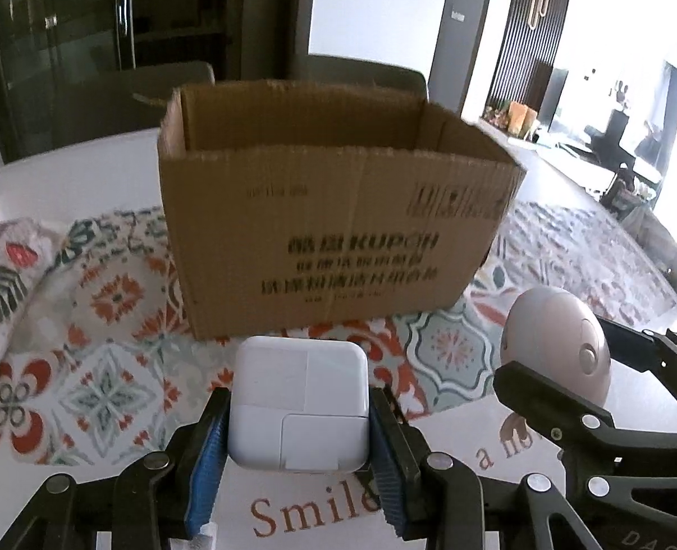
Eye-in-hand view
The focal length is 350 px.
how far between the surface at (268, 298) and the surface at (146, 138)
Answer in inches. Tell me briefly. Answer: Roughly 19 in.
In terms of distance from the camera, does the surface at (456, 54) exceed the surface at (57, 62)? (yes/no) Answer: yes
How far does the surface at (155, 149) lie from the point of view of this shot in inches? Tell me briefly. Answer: Its depth is about 19 in.
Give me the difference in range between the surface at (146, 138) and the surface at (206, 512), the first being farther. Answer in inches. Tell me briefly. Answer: Roughly 17 in farther from the camera.
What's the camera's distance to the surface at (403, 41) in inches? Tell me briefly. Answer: Roughly 50 in.
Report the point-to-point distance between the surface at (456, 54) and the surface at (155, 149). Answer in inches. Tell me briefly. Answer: Best guess: 135 in.
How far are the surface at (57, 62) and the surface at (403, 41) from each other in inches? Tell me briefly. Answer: I get 60 in.
